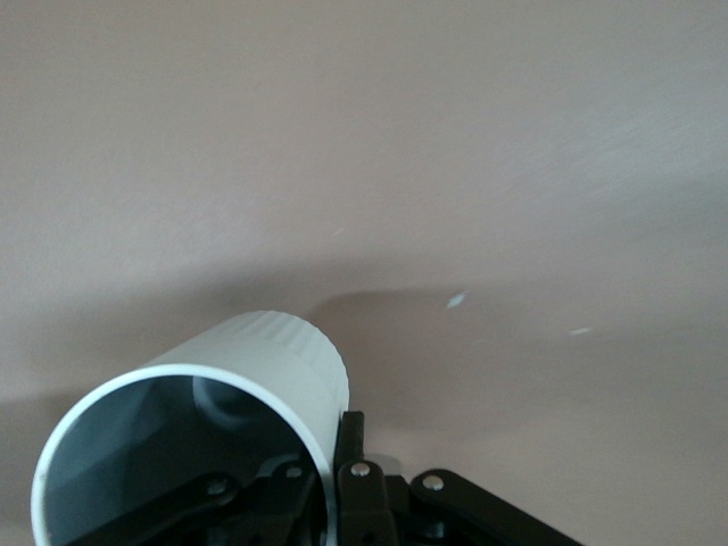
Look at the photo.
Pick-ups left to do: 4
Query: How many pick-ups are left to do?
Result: There are 4 pick-ups left to do.
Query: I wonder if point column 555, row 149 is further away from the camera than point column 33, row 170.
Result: Nope
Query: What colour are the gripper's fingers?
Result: Black
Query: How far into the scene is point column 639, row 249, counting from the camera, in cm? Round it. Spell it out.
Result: Twenty-one centimetres
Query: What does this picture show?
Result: A black gripper holds a hollow, white, cup-like cylinder with a ridged end near a plain, pale surface with a couple of small white marks.
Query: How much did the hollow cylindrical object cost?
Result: Can't tell from the photo
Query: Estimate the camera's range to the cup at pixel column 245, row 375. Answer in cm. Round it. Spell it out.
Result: Twelve centimetres
